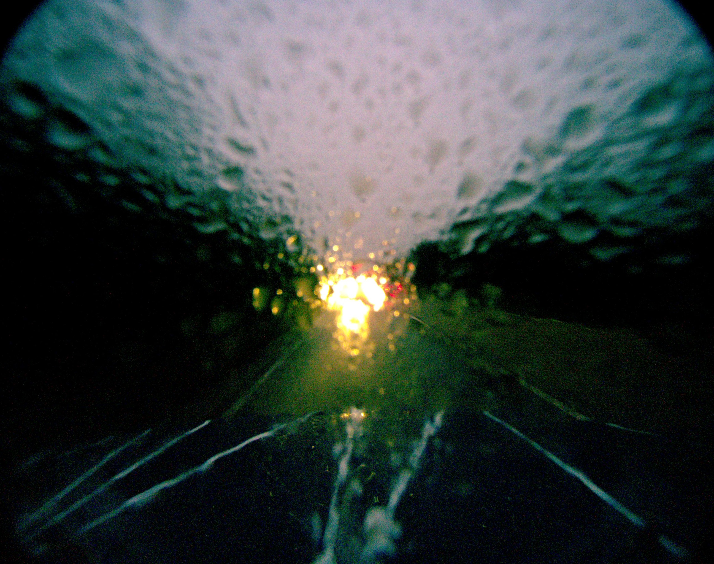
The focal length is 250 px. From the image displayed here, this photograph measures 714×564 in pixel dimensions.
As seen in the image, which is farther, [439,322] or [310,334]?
[439,322]

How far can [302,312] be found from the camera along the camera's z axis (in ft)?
46.8

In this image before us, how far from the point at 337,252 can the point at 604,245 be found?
1568cm

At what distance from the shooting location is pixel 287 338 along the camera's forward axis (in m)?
8.04

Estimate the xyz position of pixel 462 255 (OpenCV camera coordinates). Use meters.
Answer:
(11.56, -3.22, 27.91)

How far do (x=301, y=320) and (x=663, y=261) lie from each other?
15.3 m

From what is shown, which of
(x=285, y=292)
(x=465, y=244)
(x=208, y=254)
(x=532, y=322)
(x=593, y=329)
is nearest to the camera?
(x=593, y=329)

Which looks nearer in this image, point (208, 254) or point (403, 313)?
point (403, 313)

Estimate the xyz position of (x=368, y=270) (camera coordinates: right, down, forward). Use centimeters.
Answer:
(221, -323, 5686)

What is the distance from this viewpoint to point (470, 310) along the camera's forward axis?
12.4 metres

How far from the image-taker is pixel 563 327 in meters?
7.78

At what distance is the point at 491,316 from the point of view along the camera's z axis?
34.3 feet

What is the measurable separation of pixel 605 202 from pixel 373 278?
43.5m

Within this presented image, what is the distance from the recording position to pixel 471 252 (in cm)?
2474

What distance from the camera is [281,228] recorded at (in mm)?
55987

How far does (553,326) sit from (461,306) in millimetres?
6438

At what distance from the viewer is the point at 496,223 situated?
2056 centimetres

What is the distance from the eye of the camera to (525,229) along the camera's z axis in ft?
57.1

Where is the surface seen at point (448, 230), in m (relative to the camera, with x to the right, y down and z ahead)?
(12.22, -7.37, 33.88)

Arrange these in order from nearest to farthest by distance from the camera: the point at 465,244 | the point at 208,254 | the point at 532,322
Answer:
the point at 532,322, the point at 208,254, the point at 465,244

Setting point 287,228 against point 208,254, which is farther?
point 287,228

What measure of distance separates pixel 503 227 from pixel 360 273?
37.2 metres

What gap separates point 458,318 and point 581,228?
42.3 feet
